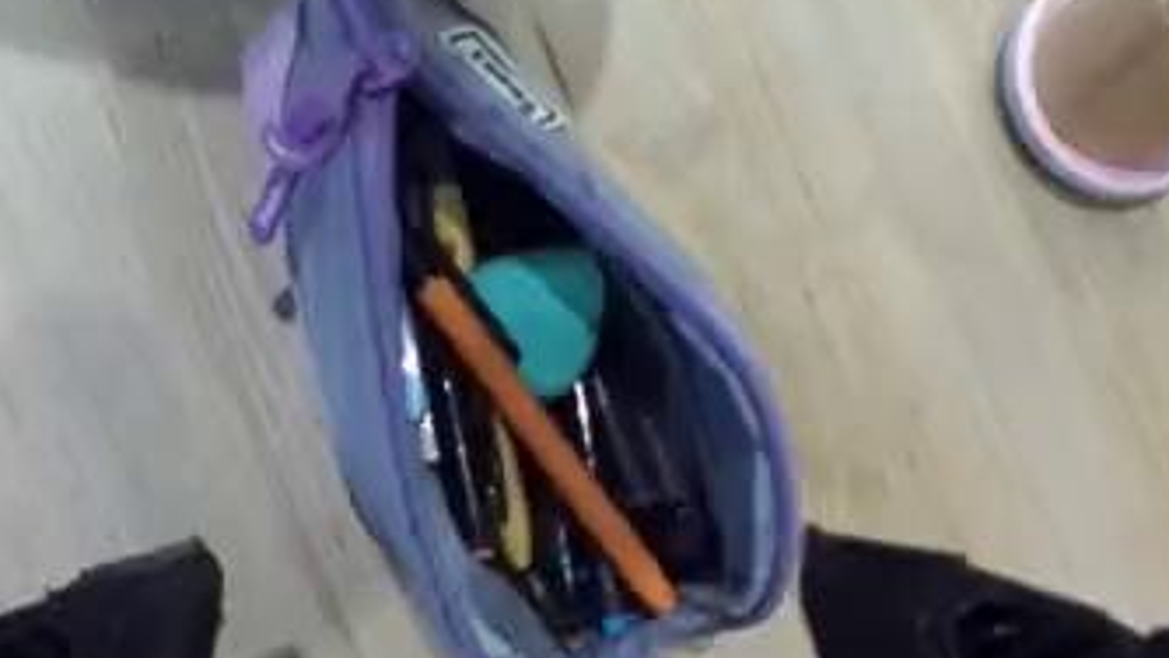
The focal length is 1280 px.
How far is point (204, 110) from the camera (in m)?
0.390
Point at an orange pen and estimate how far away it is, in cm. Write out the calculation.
Location: (544, 442)
Edge pixels: (425, 280), (666, 611)
Apparent size = √((666 − 425)² + (611 − 280)²) = 409 px
Real size ≈ 11.3 cm
Depth = focal length × real size / apparent size = 1280 × 11.3 / 409 = 35.4 cm
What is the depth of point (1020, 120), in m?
0.425
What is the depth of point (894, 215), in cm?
42.6
